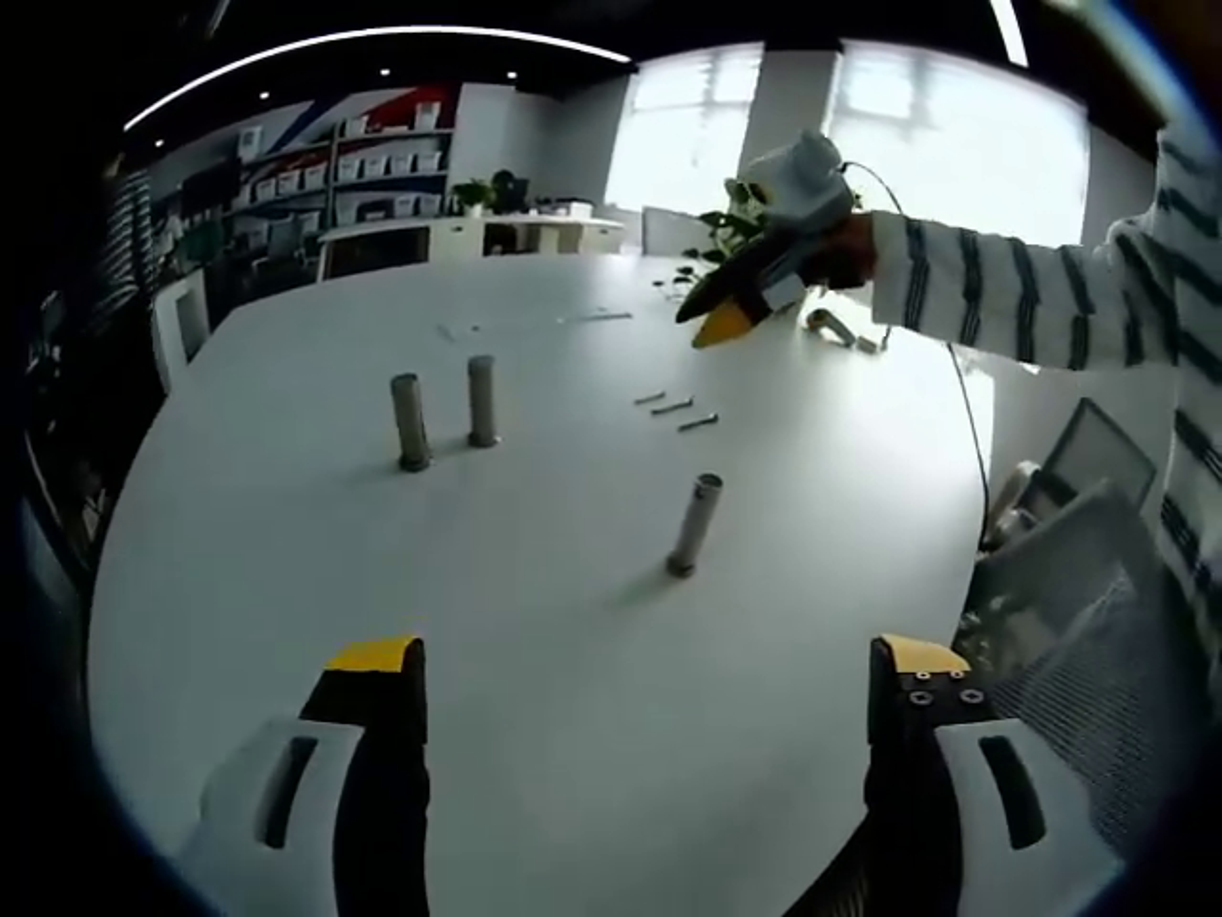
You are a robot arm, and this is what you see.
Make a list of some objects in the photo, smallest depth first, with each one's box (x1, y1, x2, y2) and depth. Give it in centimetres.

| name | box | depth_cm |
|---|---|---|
| gray metal cylinder | [666, 472, 724, 577] | 18.9 |
| gray metal cylinder | [390, 373, 432, 472] | 24.6 |
| gray metal cylinder | [468, 355, 500, 449] | 25.1 |
| green potted plant | [453, 180, 495, 218] | 250.3 |
| white storage bin | [390, 153, 414, 176] | 319.4 |
| white storage bin | [414, 151, 441, 174] | 339.7 |

